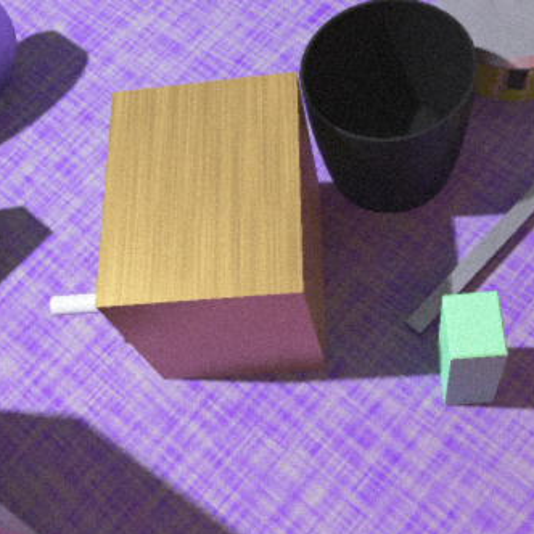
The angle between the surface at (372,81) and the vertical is 7 degrees.
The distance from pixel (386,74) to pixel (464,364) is 17.0 cm.
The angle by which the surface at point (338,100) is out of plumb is 7 degrees.
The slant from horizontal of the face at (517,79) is 90 degrees.
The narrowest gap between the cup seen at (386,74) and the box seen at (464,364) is 6.8 cm.
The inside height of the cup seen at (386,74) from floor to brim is 6.7 cm.
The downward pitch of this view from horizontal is 63 degrees.
